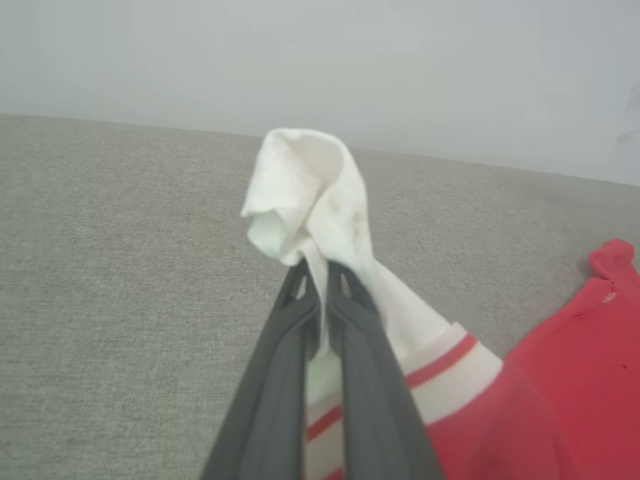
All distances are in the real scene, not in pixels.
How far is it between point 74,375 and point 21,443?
31 millimetres

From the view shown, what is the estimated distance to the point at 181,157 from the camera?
1.119 ft

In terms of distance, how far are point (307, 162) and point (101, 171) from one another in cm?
28.0

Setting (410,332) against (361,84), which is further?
(361,84)

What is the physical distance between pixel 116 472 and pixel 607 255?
36.9 centimetres

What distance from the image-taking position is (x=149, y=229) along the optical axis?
0.249 m

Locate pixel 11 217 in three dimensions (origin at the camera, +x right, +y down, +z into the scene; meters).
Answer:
(-0.208, -0.015, 0.241)

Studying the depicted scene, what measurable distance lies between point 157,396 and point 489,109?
646 millimetres

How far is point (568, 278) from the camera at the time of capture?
276mm

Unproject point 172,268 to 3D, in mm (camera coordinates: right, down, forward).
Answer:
(-92, 18, 226)

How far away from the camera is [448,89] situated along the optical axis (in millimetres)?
566

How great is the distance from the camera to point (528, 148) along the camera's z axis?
65.6 centimetres

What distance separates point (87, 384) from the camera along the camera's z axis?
0.552ft

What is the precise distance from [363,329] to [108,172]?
0.996ft

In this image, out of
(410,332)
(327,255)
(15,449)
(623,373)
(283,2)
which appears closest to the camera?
(327,255)

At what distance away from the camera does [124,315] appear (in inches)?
7.73

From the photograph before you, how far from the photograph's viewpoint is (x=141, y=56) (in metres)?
0.498

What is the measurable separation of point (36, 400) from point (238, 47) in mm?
487

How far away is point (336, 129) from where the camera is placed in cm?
59.2

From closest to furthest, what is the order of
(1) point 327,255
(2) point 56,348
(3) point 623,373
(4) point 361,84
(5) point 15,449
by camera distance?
(1) point 327,255 < (5) point 15,449 < (2) point 56,348 < (3) point 623,373 < (4) point 361,84

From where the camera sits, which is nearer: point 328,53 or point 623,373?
point 623,373

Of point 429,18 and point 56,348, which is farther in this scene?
point 429,18

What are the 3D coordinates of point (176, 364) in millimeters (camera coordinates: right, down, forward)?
(-72, 62, 181)
